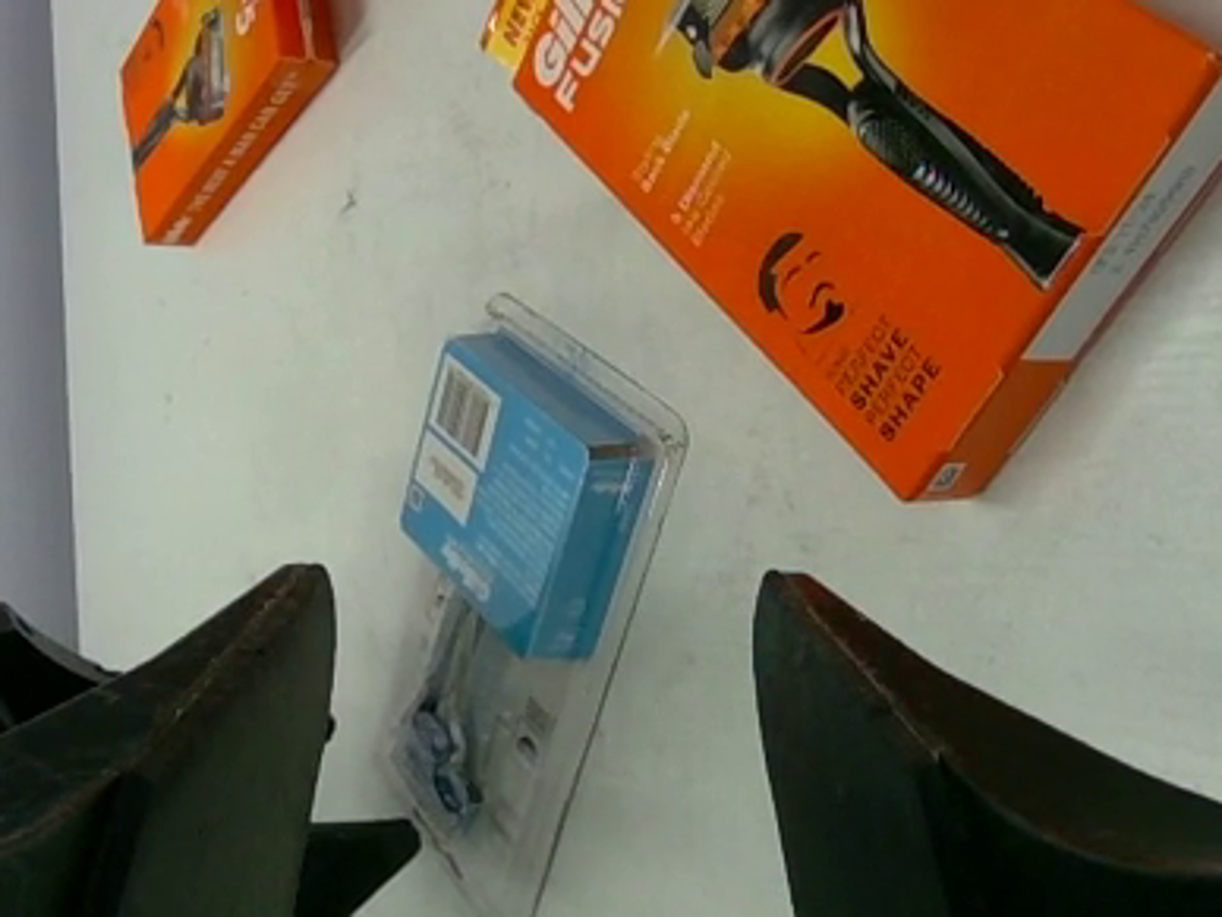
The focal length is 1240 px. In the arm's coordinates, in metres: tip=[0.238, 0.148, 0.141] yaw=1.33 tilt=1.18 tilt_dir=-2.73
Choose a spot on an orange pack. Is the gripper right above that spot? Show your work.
Orange pack: pixel (905, 137)
Going straight down, the gripper lands at: (1157, 504)
Error right in the image ≈ -0.039 m
Error up in the image ≈ 0.071 m
Image right, in the arm's axes = (cos(yaw), sin(yaw)) = (cos(1.33), sin(1.33)) = (0.238, 0.971)
Image up, in the arm's axes = (-sin(yaw), cos(yaw)) = (-0.971, 0.238)
Move = error right × image right + error up × image up = -0.039 × (0.238, 0.971) + 0.071 × (-0.971, 0.238) = (-0.078, -0.021) m
New position = tip + move = (0.238, 0.148) + (-0.078, -0.021) = (0.160, 0.127) m
Length of the move = √((-0.078)² + (-0.021)²) = 0.081 m
Lined up (within 0.02 m)? 0.081 ≥ 0.02, so no
